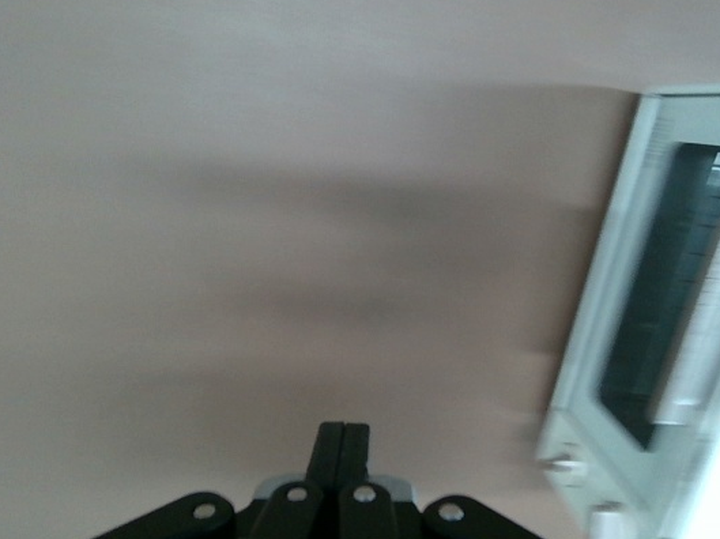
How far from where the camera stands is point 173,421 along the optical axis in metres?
0.497

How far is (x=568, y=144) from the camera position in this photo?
1.491ft

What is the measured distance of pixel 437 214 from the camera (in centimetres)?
46.3

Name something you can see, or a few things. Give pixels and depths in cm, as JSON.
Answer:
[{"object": "oven door", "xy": [663, 304], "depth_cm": 40.6}]

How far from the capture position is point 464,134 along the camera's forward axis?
1.455 ft

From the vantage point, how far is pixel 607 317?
1.490 feet

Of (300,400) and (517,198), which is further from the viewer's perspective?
(300,400)

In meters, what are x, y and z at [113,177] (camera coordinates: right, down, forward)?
(-0.197, -0.074, 0.427)

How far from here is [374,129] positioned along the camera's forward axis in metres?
0.436

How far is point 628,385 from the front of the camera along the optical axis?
0.430 m

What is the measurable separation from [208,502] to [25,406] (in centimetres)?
45.9

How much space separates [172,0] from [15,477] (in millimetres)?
444

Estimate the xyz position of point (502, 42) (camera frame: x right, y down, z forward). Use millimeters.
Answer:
(118, -187, 424)

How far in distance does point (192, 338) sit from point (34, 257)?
142 millimetres

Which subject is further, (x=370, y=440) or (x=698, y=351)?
(x=370, y=440)

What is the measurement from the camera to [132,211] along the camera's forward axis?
0.437 meters

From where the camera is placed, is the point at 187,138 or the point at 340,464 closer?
the point at 340,464

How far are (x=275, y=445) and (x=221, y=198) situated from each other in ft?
0.806
